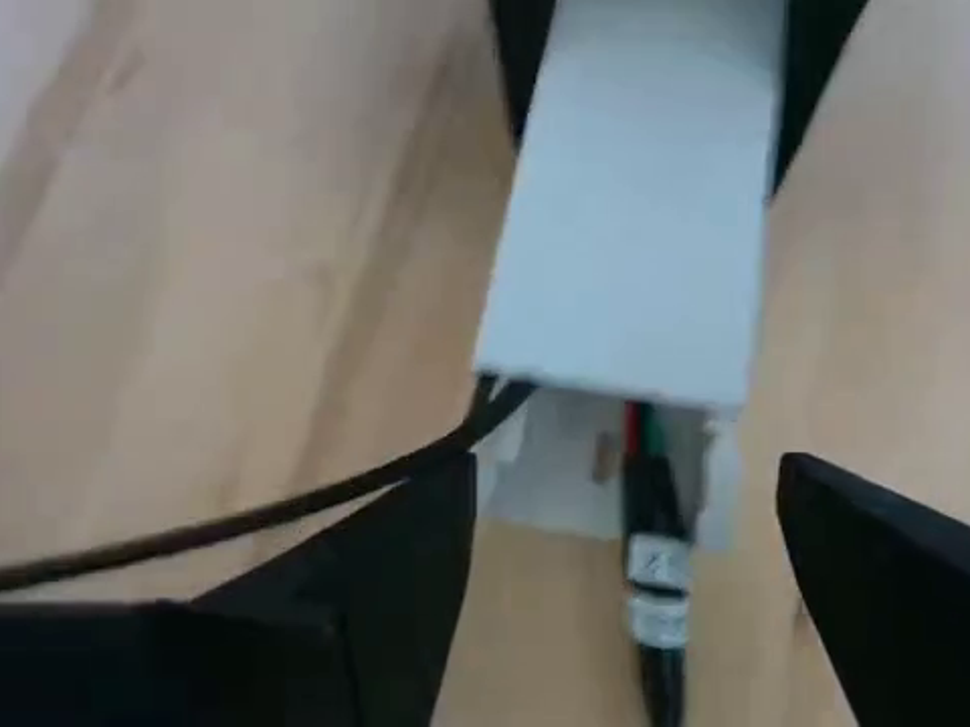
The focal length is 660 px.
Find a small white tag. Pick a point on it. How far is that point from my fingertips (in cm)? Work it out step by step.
Where the fingertips would meet: at (610, 486), depth ≈ 11.0 cm
Small white tag: at (657, 566), depth ≈ 15.5 cm
Forward = object depth − fingertip depth = 15.5 − 11.0 = 4.5 cm
Right of the fingertips ≈ 1.6 cm
Down from the fingertips ≈ 2.7 cm
Distance = √(forward² + right² + down²) = √(4.5² + 1.6² + 2.7²) = 5.5 cm
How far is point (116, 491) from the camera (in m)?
0.167
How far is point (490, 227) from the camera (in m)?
0.197
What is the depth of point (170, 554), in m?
0.164
